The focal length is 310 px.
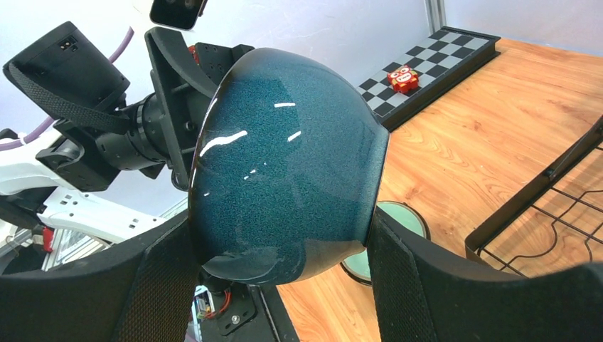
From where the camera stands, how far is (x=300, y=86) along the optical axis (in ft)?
0.399

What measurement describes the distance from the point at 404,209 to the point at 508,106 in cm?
31.9

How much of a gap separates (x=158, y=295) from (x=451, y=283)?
8.1cm

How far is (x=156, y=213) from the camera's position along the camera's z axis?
79.0 cm

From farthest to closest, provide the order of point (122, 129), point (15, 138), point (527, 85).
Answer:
point (527, 85)
point (15, 138)
point (122, 129)

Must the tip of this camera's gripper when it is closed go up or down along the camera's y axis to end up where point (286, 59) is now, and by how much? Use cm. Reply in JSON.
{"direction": "up", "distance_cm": 6.6}

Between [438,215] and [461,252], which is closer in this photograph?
[461,252]

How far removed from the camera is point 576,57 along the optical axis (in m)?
0.563

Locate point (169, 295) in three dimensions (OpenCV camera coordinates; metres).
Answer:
(-0.043, 0.042, 0.101)

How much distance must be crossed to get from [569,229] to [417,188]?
0.204 metres

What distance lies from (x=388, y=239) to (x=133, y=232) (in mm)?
445

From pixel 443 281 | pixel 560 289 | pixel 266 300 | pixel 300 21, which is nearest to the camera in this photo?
pixel 560 289

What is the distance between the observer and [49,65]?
21.2 centimetres

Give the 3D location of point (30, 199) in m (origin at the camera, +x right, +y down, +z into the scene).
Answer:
(-0.381, 0.043, 0.429)

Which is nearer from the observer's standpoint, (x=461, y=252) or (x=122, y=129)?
(x=122, y=129)

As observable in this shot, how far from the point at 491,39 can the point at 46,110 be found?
0.766m

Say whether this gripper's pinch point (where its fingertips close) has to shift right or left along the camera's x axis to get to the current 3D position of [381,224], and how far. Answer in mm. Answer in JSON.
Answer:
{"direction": "right", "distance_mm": 37}

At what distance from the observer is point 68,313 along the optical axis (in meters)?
0.057

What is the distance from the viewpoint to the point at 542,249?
0.387 m

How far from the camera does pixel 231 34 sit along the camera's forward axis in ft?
2.101

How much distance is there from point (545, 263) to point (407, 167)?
24.8 centimetres

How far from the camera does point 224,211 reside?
4.35 inches

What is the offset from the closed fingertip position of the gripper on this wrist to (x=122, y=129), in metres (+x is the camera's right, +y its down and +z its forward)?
(-0.137, -0.052, 0.097)

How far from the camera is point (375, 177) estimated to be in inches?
5.00

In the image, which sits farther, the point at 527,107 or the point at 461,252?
the point at 527,107

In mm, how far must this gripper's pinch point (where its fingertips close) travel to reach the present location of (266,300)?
421

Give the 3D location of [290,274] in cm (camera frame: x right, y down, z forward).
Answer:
(-0.3, 4.2, 12.3)
